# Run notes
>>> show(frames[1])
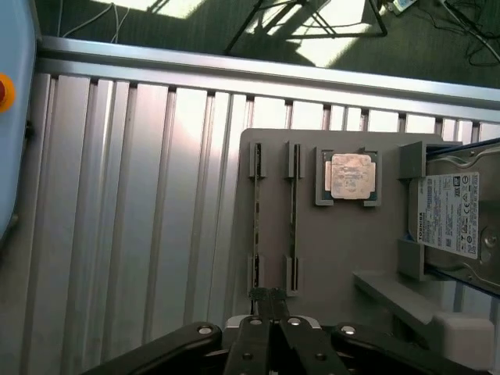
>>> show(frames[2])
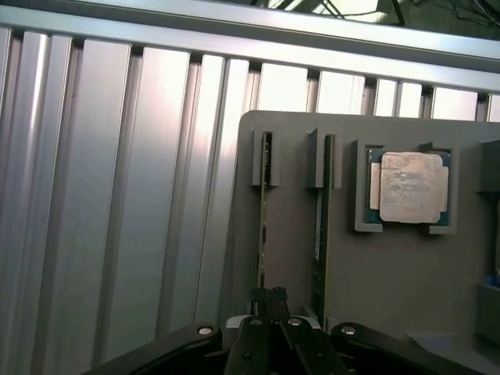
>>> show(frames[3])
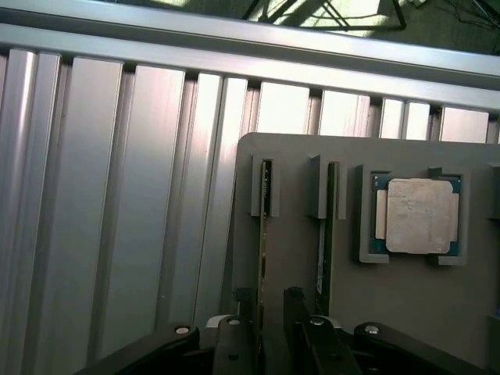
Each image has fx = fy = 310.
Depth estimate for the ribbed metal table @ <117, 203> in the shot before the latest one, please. approx. 20.4 cm
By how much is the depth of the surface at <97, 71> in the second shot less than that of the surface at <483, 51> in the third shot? 86.9 cm
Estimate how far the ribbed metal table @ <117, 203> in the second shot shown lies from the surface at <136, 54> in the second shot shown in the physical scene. approx. 10.2 cm
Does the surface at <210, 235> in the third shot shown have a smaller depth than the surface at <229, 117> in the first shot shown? yes
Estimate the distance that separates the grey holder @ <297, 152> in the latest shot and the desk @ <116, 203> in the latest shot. approx. 11.8 cm
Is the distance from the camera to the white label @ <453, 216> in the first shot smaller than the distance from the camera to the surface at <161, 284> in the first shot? yes
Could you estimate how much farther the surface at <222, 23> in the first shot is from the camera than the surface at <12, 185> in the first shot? approx. 89.1 cm
